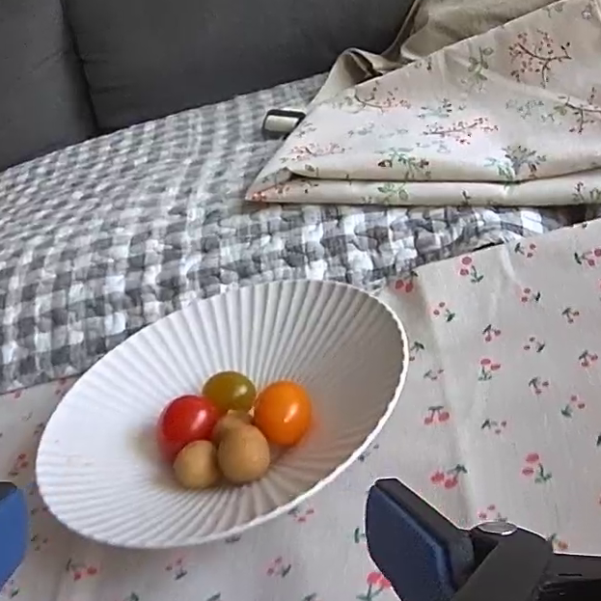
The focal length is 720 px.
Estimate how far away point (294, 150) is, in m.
0.57
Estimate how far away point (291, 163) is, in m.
0.53
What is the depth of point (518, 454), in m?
0.32
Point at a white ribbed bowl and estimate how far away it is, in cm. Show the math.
Pixel: (322, 335)
Edges: (45, 503), (401, 325)
Size in the image = sqrt((401 - 45)^2 + (503 - 325)^2) = 398 px
Physical size ≈ 21.2 cm
Distance from the camera = focal length * physical size / size in the image = 720 * 21.2 / 398 = 38.4 cm
